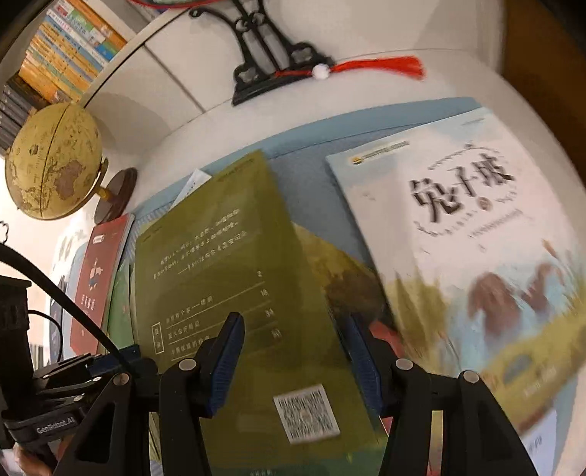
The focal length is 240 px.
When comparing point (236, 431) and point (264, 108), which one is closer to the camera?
point (236, 431)

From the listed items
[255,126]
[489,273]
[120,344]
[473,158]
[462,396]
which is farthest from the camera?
[255,126]

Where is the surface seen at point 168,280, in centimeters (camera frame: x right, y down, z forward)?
(-10.3, 3.4, 17.4)

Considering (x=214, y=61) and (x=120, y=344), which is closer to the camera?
(x=120, y=344)

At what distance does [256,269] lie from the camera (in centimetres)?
14.8

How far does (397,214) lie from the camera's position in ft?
0.460

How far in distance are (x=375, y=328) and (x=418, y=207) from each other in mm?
81

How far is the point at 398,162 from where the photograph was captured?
0.155 metres

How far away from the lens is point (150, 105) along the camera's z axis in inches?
11.96

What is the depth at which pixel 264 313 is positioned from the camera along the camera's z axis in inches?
5.24

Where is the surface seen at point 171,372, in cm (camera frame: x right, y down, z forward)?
(-4.2, 4.6, 6.4)

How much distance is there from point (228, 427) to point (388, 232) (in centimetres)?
16.0

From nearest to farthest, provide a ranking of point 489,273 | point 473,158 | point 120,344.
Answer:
point 489,273 → point 473,158 → point 120,344

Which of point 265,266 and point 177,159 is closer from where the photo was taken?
point 265,266

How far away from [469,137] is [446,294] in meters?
0.134

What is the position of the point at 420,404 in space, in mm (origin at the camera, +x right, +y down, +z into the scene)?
(39, 49, 50)

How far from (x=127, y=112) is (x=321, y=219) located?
1.321 ft

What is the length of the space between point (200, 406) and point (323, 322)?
0.080m

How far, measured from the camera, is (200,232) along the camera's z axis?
0.595ft

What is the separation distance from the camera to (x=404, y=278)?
0.123 metres

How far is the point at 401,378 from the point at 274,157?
19.5 cm

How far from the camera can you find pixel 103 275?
0.237 metres

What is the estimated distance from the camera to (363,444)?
0.085 meters
